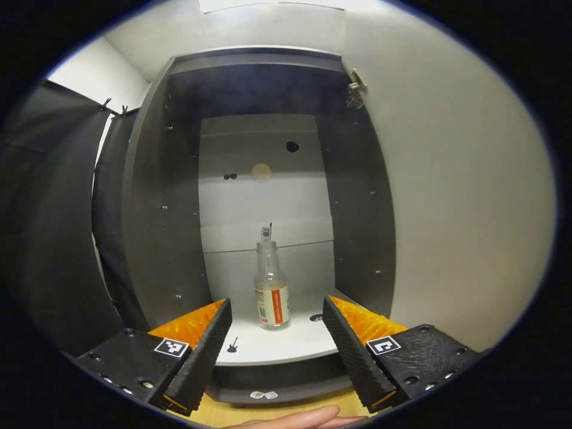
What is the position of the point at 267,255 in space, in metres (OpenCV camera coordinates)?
(-0.034, 0.088, 0.346)

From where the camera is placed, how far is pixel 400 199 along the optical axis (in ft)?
0.880

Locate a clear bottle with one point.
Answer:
(271, 289)

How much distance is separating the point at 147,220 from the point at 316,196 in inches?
18.52

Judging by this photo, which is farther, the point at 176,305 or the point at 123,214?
the point at 176,305

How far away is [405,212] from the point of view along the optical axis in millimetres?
258

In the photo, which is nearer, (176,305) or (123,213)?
(123,213)

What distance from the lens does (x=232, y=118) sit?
0.550 meters

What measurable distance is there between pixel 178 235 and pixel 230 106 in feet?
1.359

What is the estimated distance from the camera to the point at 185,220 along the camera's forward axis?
0.373 m

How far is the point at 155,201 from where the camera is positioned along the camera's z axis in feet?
0.790

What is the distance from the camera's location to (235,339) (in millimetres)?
283

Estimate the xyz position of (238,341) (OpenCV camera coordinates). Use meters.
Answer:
(-0.087, 0.272, 0.275)

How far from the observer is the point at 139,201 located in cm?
19.4

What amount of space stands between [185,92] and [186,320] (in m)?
0.469

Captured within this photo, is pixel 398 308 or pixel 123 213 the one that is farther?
pixel 398 308

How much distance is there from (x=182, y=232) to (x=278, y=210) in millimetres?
285

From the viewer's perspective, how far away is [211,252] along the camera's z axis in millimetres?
495

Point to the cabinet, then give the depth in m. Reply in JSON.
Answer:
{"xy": [163, 196], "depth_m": 0.270}
